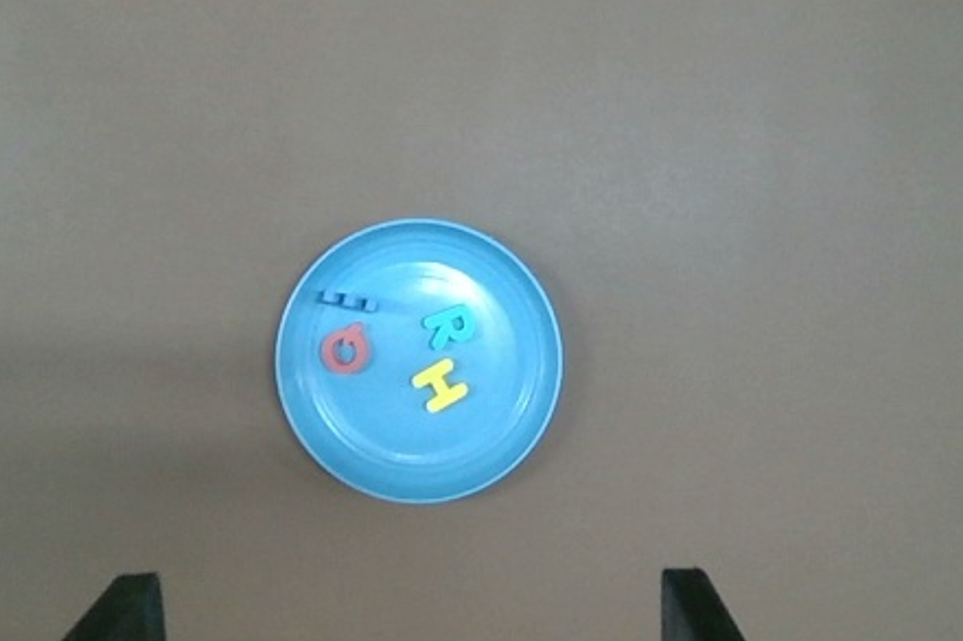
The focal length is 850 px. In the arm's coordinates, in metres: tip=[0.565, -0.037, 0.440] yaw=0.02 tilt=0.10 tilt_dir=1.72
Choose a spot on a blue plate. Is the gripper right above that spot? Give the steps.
Blue plate: at (419, 346)
Going straight down, the gripper lands at: (458, 350)
Error right in the picture ≈ -0.028 m
Error up in the picture ≈ 0.003 m
Picture right, in the arm's axes = (cos(yaw), sin(yaw)) = (cos(0.02), sin(0.02)) = (1.000, 0.020)
Picture up, in the arm's axes = (-sin(yaw), cos(yaw)) = (-0.020, 1.000)
Move = error right * picture right + error up * picture up = -0.028 * (1.000, 0.020) + 0.003 * (-0.020, 1.000) = (-0.028, 0.002) m
Goal = tip + move = (0.565, -0.037) + (-0.028, 0.002) = (0.537, -0.035) m
Distance to move = sqrt((-0.028)^2 + 0.002^2) = 0.028 m
Lined up (within 0.02 m)? 0.028 >= 0.02, so no
